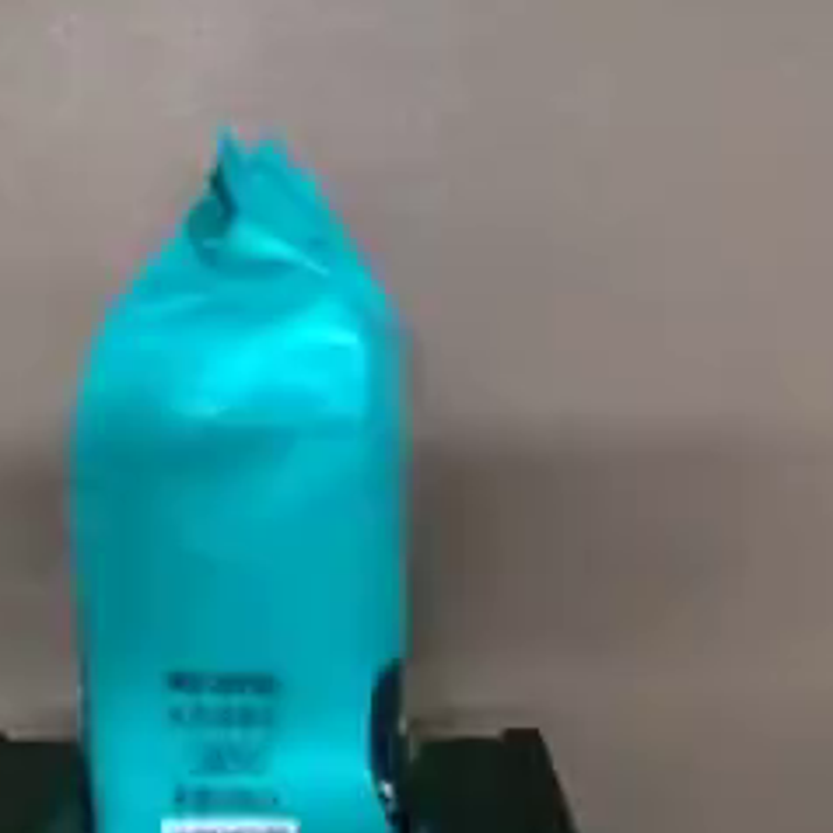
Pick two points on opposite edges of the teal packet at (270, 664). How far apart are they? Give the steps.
Actual size ≈ 3.3 cm
Edges: (85, 664), (397, 664)
Size in pixels = 397 − 85 = 312 px
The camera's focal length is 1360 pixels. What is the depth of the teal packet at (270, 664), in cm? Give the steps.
Depth = focal length × actual size / size in pixels = 1360 × 3.3 / 312 = 14.4 cm
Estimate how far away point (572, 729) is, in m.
0.196
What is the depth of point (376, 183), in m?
0.188
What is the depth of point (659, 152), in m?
0.190
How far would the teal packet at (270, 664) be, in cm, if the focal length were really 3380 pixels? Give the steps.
Depth = focal length × actual size / size in pixels = 3380 × 3.3 / 312 = 35.8 cm
